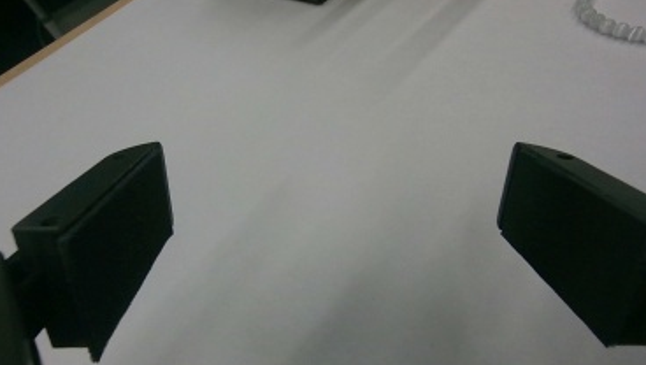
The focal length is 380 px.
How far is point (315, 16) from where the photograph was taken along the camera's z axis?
0.256m

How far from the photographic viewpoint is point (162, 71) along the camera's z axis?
0.874 feet

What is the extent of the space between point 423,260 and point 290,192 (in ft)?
0.207

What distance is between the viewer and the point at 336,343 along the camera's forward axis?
0.121 m

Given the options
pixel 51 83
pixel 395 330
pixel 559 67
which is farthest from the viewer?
pixel 51 83

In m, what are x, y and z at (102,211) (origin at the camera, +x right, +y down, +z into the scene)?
(-0.041, 0.005, 0.070)

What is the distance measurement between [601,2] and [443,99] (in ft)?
0.315

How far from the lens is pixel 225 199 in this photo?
0.172m

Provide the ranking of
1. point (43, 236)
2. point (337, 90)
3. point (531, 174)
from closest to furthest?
point (43, 236)
point (531, 174)
point (337, 90)

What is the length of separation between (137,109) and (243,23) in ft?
0.328

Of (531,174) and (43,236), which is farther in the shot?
(531,174)

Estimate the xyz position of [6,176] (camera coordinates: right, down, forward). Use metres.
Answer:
(-0.204, -0.004, 0.235)

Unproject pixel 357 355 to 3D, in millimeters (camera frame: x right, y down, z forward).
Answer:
(10, 52, 117)

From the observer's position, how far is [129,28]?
1.095 feet

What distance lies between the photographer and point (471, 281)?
4.80 inches

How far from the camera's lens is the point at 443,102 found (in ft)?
0.570

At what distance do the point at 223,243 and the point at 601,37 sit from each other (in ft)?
0.623

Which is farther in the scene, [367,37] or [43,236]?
[367,37]

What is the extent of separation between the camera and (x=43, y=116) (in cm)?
27.3

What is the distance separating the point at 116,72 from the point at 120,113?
0.201 ft

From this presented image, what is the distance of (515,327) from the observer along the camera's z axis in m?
0.111

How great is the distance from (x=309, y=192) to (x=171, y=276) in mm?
66

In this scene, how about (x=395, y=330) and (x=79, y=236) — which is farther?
(x=395, y=330)
